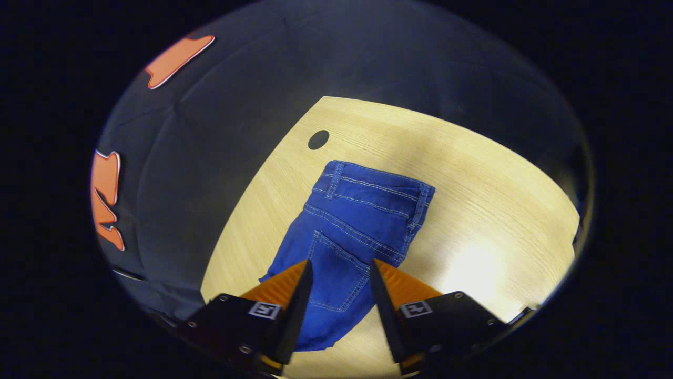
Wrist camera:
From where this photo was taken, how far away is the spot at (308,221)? The spot at (308,221) has a depth from the camera of 25.6 cm.
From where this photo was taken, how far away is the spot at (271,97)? The spot at (271,97) has a depth from the camera of 35.3 cm.
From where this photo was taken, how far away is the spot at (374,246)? The spot at (374,246) has a depth from the camera of 19.6 cm.
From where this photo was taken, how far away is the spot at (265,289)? The spot at (265,289) has a depth from the camera of 9.0 cm.
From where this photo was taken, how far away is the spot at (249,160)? The spot at (249,160) has a depth from the camera of 43.7 cm.
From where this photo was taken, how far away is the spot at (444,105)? The spot at (444,105) has a depth from the camera of 39.0 cm.
